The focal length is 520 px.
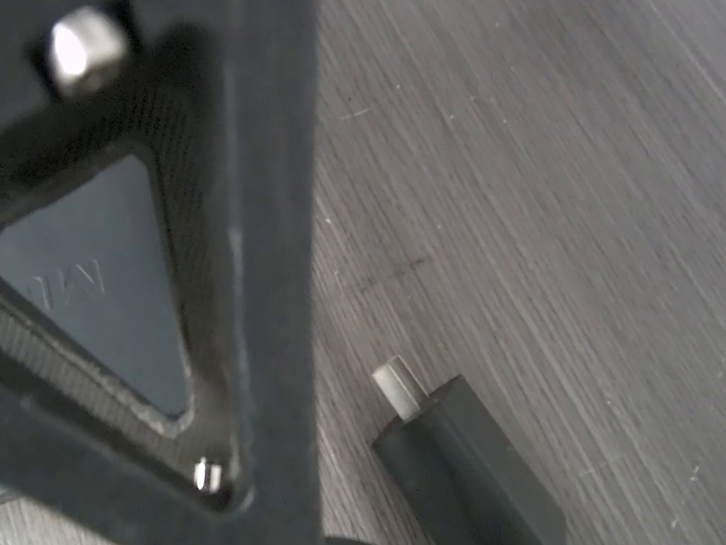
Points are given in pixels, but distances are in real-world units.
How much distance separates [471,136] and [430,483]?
133mm

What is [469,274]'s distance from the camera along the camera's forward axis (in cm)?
21.3

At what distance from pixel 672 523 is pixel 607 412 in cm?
3.8

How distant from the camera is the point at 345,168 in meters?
0.215

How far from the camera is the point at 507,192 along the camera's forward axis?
0.230 meters

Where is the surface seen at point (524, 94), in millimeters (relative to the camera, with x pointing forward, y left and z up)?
(249, -62, 67)

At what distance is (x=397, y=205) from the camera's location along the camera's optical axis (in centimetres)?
21.5

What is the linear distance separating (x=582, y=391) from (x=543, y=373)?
0.014 meters

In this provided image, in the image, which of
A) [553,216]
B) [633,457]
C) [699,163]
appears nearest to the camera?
[633,457]

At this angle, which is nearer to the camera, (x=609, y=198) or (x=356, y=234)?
(x=356, y=234)

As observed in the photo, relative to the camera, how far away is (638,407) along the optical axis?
0.699 ft

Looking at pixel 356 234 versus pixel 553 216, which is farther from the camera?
pixel 553 216

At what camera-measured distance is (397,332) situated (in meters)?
0.197

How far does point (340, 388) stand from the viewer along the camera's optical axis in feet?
0.603

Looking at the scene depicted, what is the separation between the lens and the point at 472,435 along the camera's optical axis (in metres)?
0.163

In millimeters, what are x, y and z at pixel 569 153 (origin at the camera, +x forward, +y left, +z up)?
(245, -78, 43)

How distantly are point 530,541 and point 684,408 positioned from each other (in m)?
0.092

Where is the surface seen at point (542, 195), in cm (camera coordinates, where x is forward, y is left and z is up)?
(23.4, -6.6, 2.7)

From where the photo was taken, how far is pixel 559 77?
0.843 ft

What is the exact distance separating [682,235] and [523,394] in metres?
0.093

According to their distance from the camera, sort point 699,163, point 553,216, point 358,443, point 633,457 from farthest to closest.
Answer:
point 699,163 → point 553,216 → point 633,457 → point 358,443

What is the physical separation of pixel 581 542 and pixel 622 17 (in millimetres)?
210

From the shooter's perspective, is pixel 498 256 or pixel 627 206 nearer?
pixel 498 256
